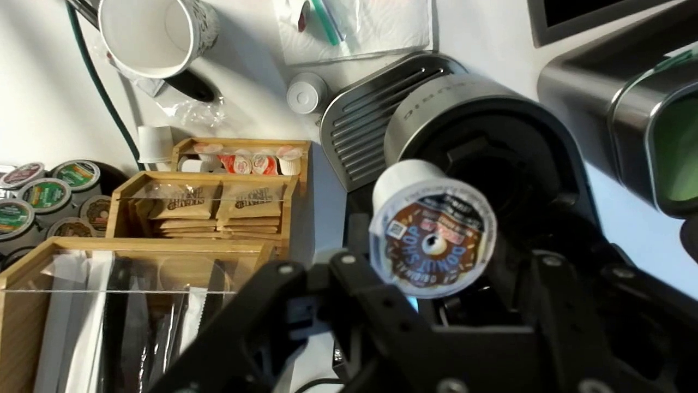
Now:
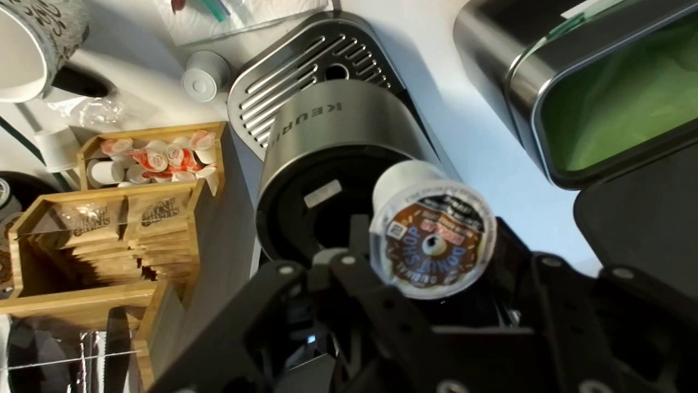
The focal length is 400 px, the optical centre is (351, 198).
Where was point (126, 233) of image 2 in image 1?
[218, 212]
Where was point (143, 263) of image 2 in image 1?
hidden
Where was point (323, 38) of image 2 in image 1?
[422, 69]
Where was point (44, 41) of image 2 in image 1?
[195, 29]
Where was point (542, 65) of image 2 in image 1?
[650, 92]
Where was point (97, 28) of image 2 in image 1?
[223, 40]
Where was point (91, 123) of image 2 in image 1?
[193, 123]
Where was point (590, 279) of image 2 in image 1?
on the gripper
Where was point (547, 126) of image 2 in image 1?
[654, 149]
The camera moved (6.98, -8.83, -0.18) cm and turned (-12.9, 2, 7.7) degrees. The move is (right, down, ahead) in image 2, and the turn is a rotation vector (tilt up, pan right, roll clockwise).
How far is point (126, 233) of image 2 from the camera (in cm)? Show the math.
Match in image 1: (218, 212)
Lens distortion: small
Corrected for the turn = (218, 212) rotated by (12.9, -2, -7.7) degrees = (198, 140)
Shift in y = 140 - 233 = -93 px
Pixels from centre = 140 - 198 = -58 px
Depth = (focal length × move down - pixels from centre × move ahead) / shift = (400 × (-8.83) - (-58) × (-0.18)) / (-93) = (-3532 - 10.44) / (-93) = -3542.44 / (-93) = 38.1 cm
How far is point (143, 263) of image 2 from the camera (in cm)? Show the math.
Match in image 1: hidden, so can't triangulate
Estimated depth ≈ 40.9 cm
